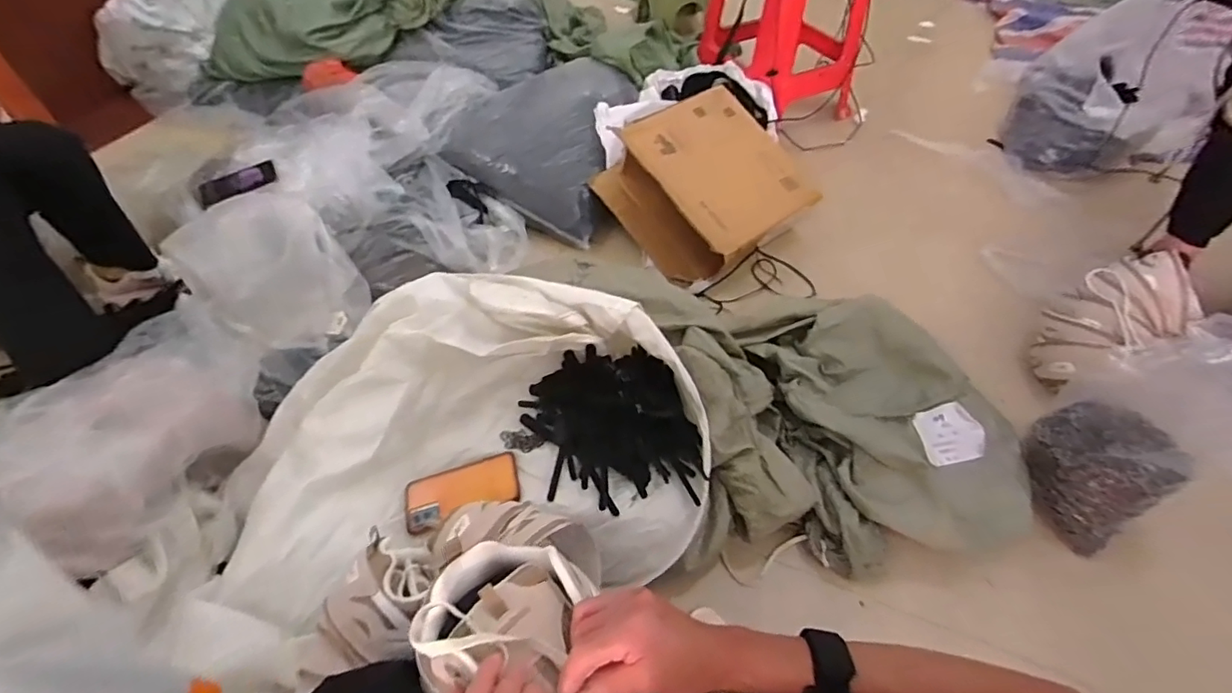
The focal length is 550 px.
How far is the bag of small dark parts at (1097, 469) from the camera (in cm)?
85.6
